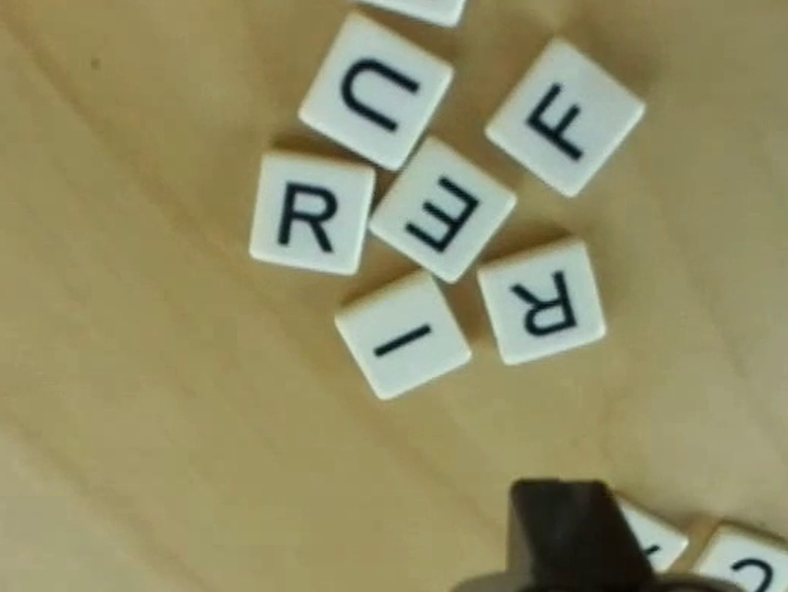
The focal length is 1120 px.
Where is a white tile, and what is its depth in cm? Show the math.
Position in the image: (572, 111)
Opposite edges: (526, 168), (603, 70)
Span in the image = sqrt((603 - 526)^2 + (168 - 70)^2) = 125 px
Actual span: about 1.9 cm
Distance = focal length * actual span / span in the image = 1120 * 1.9 / 125 = 17.0 cm
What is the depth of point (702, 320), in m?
0.199
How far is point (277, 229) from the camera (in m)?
0.185
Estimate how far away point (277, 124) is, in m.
0.182
